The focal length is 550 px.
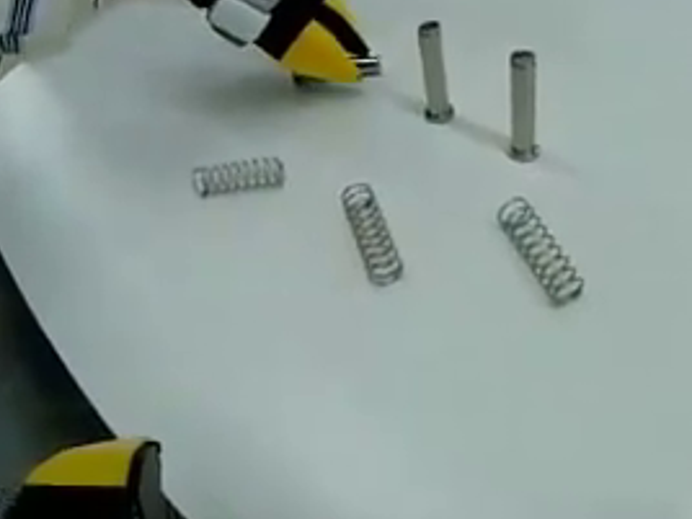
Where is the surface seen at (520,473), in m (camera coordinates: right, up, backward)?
(0.057, -0.076, -0.173)

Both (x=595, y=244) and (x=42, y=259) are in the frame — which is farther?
(x=42, y=259)

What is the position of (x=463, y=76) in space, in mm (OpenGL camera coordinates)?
(71, 114, -321)

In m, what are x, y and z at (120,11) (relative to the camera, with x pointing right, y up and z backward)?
(-0.281, 0.280, -0.563)

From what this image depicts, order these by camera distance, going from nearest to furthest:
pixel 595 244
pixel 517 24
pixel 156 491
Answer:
1. pixel 156 491
2. pixel 595 244
3. pixel 517 24

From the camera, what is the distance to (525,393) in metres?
0.191

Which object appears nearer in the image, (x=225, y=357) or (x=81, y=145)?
(x=225, y=357)

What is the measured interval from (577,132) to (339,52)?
14.5 centimetres

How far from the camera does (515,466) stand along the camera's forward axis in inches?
6.90

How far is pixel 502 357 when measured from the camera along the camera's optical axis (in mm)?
202

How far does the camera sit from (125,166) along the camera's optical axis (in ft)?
1.129

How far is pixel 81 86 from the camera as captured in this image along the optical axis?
45.1 centimetres

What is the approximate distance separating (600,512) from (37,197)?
0.388m

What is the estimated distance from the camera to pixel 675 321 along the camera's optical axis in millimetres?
189

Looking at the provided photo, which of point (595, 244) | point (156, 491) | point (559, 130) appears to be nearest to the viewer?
point (156, 491)

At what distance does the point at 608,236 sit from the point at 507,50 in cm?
16.8

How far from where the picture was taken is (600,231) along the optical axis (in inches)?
8.90

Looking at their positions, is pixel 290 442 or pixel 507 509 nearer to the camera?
pixel 507 509

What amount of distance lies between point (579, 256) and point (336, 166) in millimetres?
137

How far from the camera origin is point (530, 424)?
183 mm

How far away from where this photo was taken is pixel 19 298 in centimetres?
31.9

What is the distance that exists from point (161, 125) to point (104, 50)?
0.206m

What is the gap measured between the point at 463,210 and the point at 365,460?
0.411 ft
